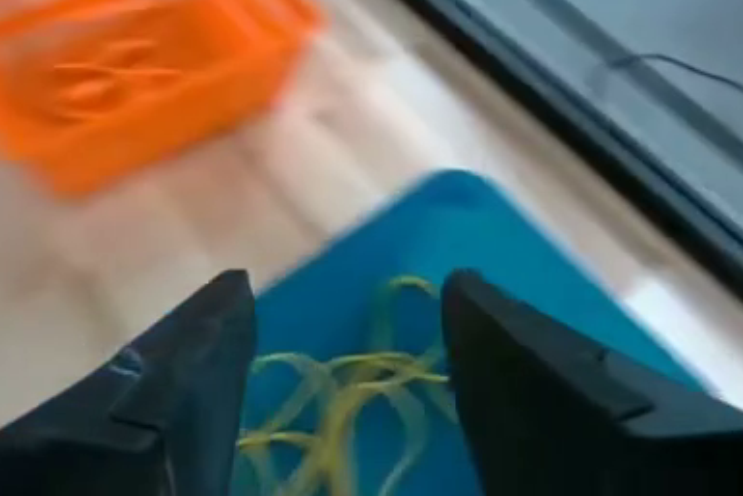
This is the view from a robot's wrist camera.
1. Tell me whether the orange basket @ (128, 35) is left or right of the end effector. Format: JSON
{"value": "left"}
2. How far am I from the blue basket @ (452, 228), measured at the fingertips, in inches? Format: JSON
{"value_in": 5.8}
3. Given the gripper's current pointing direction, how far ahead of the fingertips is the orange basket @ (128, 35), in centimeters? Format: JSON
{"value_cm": 25.6}
